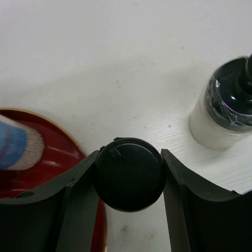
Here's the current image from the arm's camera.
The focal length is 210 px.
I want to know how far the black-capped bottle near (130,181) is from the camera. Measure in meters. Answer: The depth is 0.117 m.
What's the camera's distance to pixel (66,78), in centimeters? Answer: Close to 31.0 cm.
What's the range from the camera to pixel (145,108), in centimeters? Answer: Roughly 27.9 cm.
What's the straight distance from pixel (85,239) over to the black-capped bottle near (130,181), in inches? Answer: That's roughly 1.4 in.
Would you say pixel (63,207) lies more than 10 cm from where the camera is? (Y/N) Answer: N
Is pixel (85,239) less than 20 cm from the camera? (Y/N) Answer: Y
